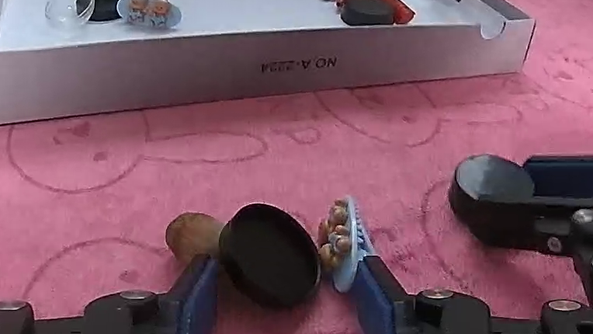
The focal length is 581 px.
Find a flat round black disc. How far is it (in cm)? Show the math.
Pixel: (270, 266)
Edges: (231, 219), (311, 298)
Size in the image = sqrt((311 - 231)^2 + (298 - 219)^2) = 112 px
Actual size: about 3.4 cm
Depth = focal length * actual size / size in the image = 581 * 3.4 / 112 = 17.6 cm
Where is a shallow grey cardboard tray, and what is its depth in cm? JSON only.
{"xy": [247, 75], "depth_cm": 26.3}
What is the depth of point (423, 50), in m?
0.291
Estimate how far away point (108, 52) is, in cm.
23.3
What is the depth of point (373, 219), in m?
0.211
